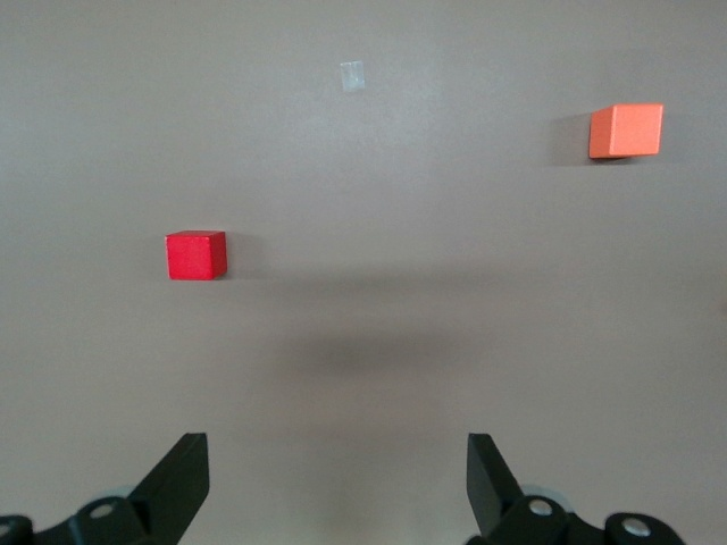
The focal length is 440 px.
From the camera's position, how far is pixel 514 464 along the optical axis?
559 mm

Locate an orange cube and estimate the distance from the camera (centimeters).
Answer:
[625,130], 43.4 centimeters

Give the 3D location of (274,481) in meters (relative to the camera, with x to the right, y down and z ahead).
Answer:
(-0.121, 0.267, 0.572)

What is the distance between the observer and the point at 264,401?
0.549 meters

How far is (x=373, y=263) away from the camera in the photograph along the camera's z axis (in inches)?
20.10

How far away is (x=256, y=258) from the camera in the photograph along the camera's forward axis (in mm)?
513

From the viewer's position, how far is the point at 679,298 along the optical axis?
51.0cm

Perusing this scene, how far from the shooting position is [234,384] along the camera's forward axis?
0.546 meters

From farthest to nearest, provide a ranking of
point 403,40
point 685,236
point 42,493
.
point 42,493 > point 685,236 > point 403,40

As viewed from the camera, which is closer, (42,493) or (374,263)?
(374,263)

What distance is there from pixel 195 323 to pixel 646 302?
536 mm

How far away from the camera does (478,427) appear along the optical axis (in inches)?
21.63

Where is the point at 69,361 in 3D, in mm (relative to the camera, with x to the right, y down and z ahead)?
(-371, 105, 545)

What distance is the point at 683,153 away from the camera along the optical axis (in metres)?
0.478

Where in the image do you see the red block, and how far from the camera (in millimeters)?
[197, 254], 466 millimeters

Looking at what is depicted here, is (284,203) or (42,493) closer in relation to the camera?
(284,203)

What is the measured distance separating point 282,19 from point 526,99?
10.73 inches

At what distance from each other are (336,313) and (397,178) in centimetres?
17.1

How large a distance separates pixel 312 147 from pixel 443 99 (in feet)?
0.494
